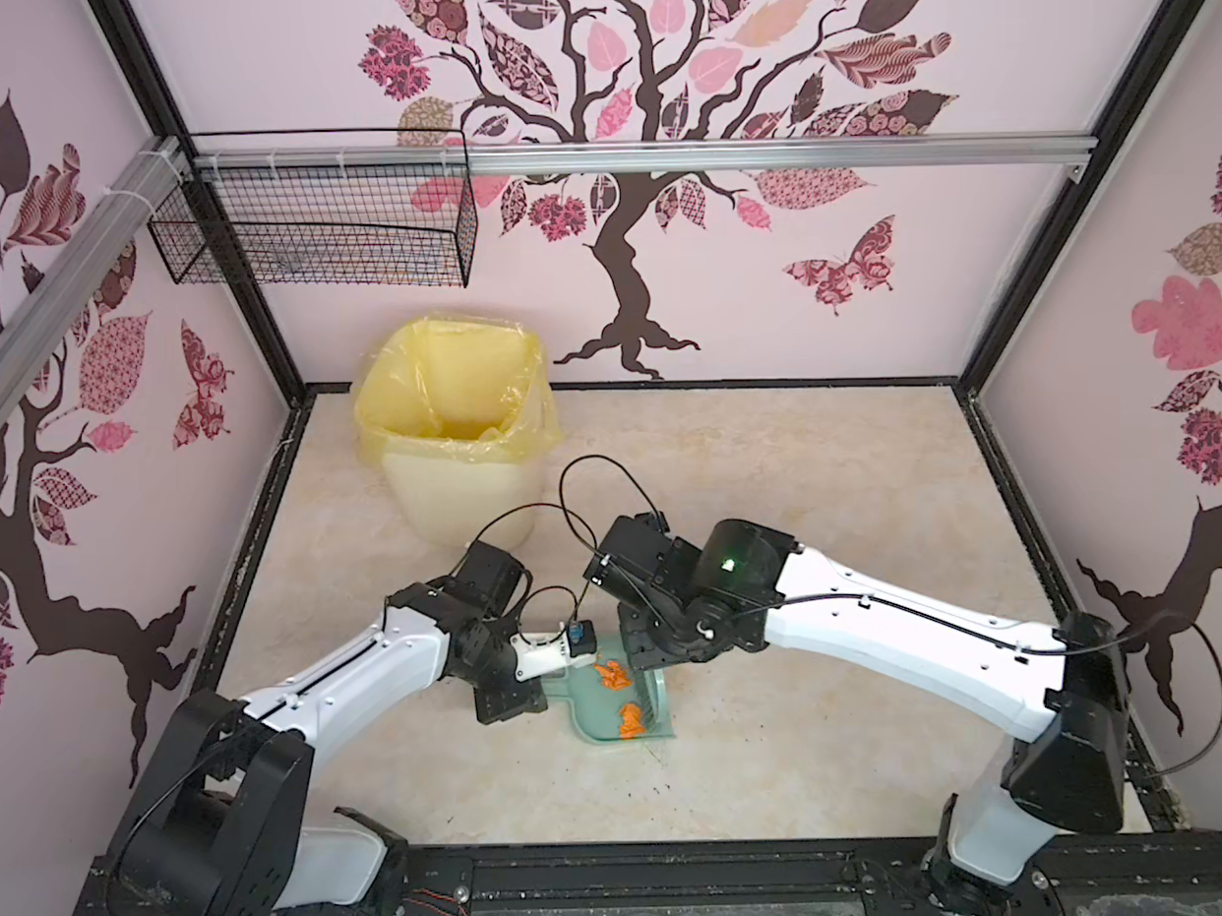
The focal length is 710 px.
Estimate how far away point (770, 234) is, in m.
1.071
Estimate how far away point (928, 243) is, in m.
1.103
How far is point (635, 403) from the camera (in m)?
1.216
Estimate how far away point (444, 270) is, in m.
0.884
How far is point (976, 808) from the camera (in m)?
0.584
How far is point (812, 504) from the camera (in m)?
1.077
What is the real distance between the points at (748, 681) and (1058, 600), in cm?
48.7
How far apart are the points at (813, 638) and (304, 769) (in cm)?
34.1
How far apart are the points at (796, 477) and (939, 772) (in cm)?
44.6
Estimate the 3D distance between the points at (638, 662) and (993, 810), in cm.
30.2
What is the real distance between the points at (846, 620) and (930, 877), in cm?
39.1
